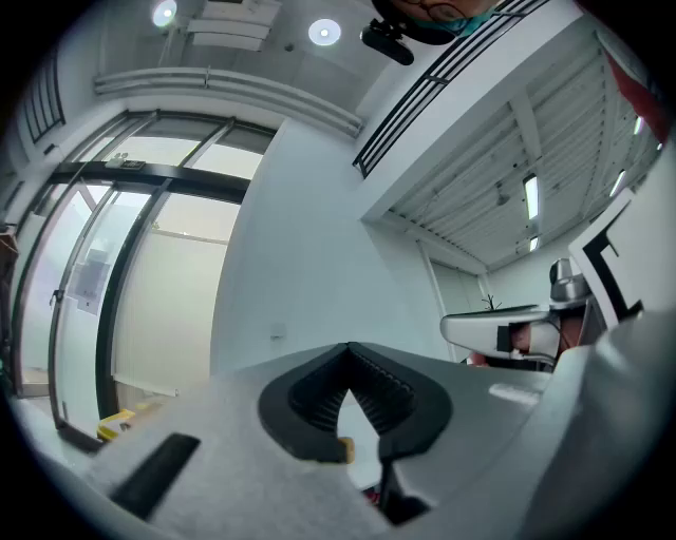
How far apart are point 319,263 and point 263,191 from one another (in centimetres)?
77.4

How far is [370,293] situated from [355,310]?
0.726ft

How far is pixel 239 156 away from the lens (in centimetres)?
156.2

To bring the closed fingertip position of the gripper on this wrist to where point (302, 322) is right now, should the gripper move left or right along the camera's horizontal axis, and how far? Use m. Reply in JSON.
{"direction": "left", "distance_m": 0.245}

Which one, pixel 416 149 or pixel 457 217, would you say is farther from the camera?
pixel 457 217

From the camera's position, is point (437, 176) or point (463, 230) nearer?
point (437, 176)

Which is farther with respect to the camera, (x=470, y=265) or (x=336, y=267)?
(x=470, y=265)

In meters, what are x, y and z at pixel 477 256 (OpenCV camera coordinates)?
(3.575, -0.271, 3.391)

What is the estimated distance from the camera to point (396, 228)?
193.5 centimetres

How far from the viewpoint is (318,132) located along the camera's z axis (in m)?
2.20

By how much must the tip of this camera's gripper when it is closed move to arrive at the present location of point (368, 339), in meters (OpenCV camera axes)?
(0.196, 0.485, 1.007)

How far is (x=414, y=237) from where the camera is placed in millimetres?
2138

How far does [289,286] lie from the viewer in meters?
1.00

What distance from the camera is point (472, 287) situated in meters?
3.32

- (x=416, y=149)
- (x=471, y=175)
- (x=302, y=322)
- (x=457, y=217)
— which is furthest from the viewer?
(x=457, y=217)

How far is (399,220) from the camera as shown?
1.94 m

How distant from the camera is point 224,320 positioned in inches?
28.08

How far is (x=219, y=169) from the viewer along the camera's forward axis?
1342mm

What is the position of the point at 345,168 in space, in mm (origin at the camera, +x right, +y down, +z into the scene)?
(73, -1401, 2032)

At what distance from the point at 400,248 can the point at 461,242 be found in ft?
6.14

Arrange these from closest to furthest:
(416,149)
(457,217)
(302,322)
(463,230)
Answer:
(302,322), (416,149), (457,217), (463,230)

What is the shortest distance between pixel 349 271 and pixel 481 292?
4579 millimetres

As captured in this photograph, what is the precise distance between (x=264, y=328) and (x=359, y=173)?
2315mm

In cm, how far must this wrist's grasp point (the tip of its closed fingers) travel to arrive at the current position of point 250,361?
89.9

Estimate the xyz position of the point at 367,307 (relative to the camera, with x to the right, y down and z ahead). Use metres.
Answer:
(0.210, 0.322, 1.235)

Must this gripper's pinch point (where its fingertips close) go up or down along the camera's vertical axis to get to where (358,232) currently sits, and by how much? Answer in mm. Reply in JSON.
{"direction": "up", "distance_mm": 401}

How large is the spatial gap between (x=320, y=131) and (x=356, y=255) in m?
2.47
